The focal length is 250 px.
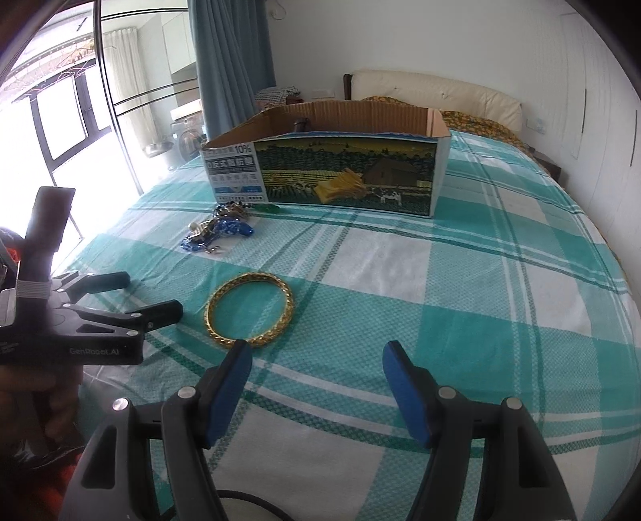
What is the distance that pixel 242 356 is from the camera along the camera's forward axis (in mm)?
95

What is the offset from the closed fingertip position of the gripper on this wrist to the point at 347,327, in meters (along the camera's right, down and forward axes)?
(0.019, -0.004, 0.026)

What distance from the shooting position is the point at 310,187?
25.2 centimetres

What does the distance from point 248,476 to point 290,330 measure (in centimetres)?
9.6

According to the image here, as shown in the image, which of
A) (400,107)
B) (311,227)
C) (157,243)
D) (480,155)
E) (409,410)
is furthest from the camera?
(480,155)

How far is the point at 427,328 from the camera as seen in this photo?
14.6cm

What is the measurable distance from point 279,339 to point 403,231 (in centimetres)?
15.0

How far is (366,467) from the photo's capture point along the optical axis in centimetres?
9.3

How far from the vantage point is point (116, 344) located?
0.10m

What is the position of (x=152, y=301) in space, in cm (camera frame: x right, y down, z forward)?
(-15.2, 2.2, 19.1)

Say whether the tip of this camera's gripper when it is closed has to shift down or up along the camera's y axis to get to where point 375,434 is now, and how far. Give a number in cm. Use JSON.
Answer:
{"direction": "down", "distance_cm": 4.4}

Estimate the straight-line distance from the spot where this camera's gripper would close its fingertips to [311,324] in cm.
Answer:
3.1

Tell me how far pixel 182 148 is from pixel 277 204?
2693 millimetres

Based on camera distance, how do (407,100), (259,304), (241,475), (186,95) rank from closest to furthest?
(241,475) → (259,304) → (407,100) → (186,95)

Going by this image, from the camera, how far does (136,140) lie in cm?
203.6

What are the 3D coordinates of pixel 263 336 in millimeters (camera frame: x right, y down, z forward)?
(-33, 38, 150)

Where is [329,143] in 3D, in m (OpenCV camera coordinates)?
(0.013, -0.126, 0.207)

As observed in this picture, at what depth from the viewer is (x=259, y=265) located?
0.677 feet

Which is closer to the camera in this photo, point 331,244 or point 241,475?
point 241,475

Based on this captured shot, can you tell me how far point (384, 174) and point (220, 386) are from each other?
21.9 centimetres

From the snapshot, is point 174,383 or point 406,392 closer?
point 406,392

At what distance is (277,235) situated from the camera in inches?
9.28

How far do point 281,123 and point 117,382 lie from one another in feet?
1.47

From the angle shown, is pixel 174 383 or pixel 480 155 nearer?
pixel 174 383

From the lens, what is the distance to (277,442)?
0.11 m

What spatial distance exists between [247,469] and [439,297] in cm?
16.5

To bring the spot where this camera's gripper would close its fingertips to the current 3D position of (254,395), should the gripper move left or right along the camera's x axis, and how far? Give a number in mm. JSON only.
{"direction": "left", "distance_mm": 36}
